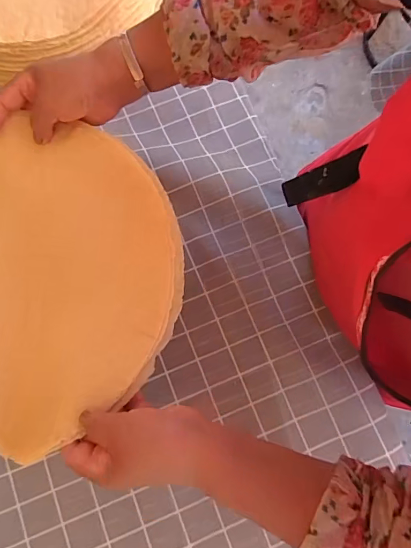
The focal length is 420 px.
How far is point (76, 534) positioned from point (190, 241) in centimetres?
34.9

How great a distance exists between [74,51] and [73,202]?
247 millimetres

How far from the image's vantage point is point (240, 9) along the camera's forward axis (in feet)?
1.032

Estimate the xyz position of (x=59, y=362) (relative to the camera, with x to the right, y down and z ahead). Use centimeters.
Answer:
(-14.5, 8.4, 40.3)

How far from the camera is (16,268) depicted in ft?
1.488

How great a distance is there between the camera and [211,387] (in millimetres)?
494

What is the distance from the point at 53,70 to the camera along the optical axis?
35.9 cm

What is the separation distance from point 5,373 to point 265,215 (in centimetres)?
35.4

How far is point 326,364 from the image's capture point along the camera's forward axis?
1.640 ft

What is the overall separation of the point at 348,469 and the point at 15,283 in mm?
370

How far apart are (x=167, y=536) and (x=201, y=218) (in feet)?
1.182

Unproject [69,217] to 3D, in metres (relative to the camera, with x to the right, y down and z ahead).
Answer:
(-0.145, -0.061, 0.426)

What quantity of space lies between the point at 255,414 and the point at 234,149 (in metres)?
0.334

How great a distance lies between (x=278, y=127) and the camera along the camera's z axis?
4.573 ft

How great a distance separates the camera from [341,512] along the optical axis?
297 mm

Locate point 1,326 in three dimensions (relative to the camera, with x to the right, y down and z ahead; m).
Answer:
(-0.230, 0.057, 0.454)

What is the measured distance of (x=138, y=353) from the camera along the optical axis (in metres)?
0.373

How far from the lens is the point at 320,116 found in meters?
1.407
